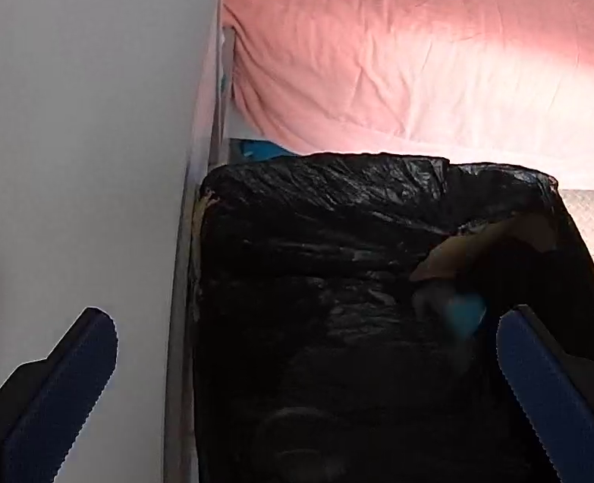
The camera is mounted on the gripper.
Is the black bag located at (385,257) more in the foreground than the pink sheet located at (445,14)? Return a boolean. true
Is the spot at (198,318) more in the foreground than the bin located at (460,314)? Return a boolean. true
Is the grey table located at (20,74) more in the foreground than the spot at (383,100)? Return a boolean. true
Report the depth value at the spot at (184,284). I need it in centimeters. 23.4 centimeters
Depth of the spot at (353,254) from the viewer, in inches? 17.7 inches
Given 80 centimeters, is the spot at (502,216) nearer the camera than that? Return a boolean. true
